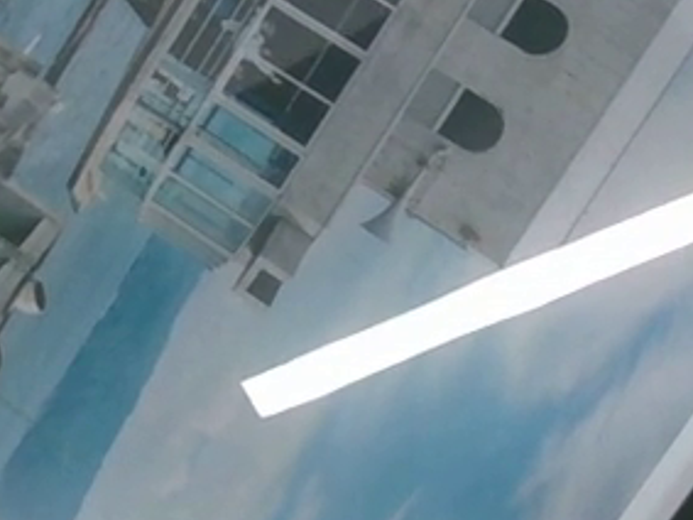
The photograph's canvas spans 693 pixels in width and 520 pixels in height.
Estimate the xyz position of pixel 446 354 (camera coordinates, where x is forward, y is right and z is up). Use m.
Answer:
(0.342, 0.032, -0.031)

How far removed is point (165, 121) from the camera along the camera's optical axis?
372 millimetres

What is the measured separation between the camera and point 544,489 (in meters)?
0.330

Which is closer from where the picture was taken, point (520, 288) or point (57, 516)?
point (520, 288)

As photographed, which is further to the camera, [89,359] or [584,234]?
[89,359]

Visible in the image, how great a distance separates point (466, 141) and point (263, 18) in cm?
8.1

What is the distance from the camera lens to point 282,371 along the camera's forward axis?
0.356 m

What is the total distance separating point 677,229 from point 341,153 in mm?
110

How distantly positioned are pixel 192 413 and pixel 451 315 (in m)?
0.096

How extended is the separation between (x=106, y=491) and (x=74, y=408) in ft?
0.104

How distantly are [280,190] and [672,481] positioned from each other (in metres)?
0.157

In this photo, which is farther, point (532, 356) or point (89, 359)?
point (89, 359)

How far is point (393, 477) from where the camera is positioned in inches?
13.51

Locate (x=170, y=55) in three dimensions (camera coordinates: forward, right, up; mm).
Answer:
(374, -61, 69)

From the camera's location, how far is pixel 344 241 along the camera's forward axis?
13.97 inches

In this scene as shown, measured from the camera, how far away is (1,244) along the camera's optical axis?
0.380 m

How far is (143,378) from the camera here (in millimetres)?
368

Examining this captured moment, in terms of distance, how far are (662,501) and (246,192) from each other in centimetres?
16.8

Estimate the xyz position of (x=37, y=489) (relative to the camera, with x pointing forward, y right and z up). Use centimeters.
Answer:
(37.4, -11.1, -8.2)

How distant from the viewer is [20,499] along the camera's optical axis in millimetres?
375

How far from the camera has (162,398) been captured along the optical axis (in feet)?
1.206
